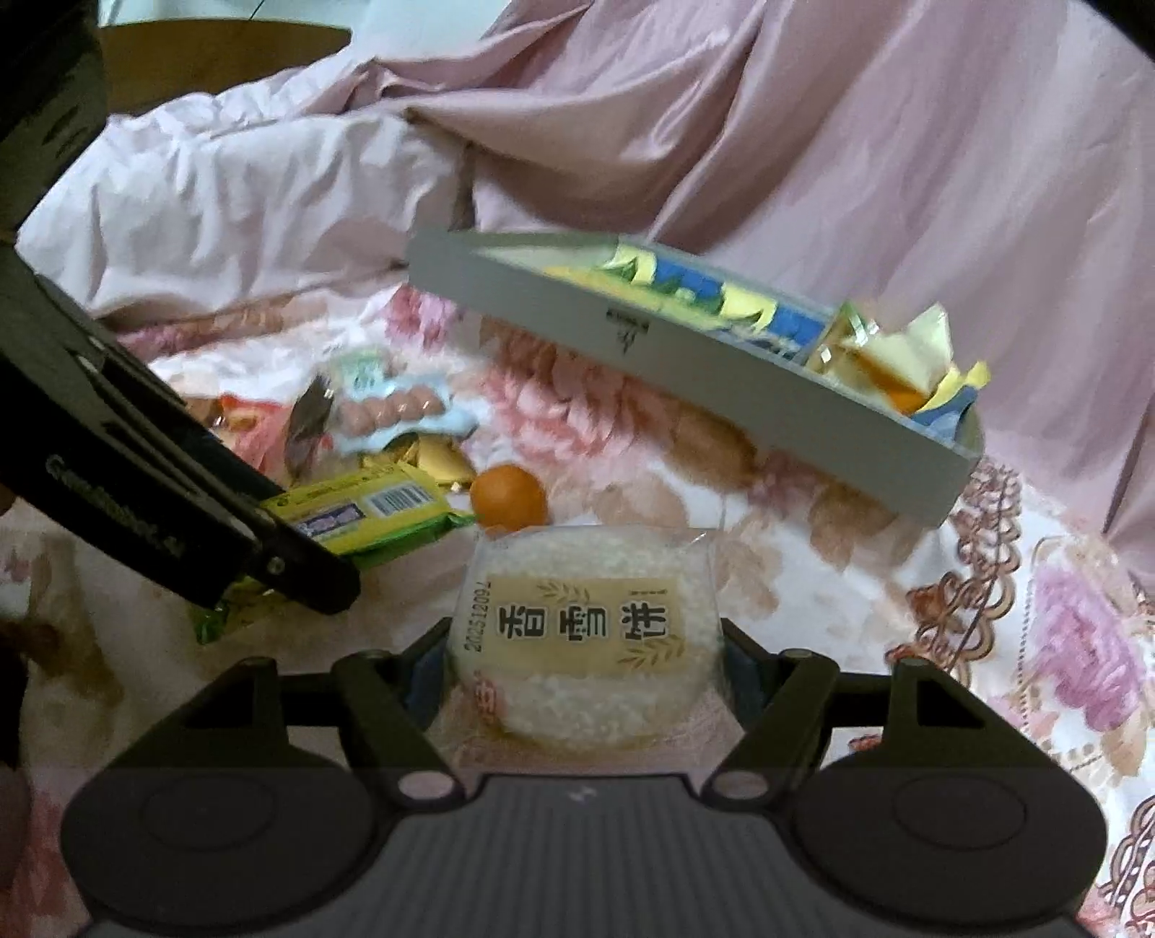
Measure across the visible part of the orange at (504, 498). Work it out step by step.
Real span ≈ 3.3 cm
Edges: (471, 506), (545, 490)
Apparent span = √((545 - 471)² + (506 - 490)²) = 76 px
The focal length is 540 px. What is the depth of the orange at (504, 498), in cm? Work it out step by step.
Distance = focal length × real span / apparent span = 540 × 3.3 / 76 = 23.4 cm
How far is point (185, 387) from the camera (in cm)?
26.6
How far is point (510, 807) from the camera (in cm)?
5.0
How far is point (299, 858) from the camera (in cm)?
3.7
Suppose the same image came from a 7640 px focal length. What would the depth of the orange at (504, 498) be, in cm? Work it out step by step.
Distance = focal length × real span / apparent span = 7640 × 3.3 / 76 = 331.7 cm
